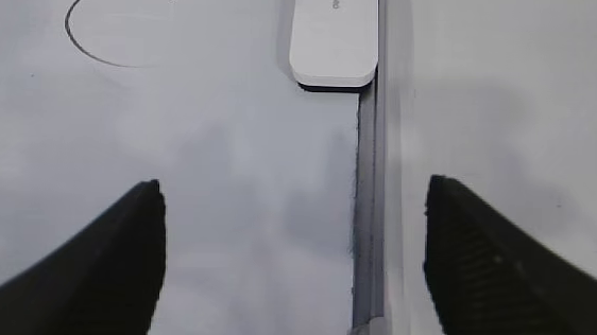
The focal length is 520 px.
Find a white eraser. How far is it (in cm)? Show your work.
Pixel: (334, 37)
Endpoints: (293, 21), (377, 21)
Span in pixels = 377 - 293 = 84 px
True span ≈ 6.4 cm
Distance from the camera = focal length * true span / span in pixels = 520 * 6.4 / 84 = 39.6 cm
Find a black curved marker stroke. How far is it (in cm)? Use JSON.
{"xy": [67, 19], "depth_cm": 42.8}
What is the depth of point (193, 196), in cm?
32.9
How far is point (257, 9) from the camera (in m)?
0.428
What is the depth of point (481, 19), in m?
0.419
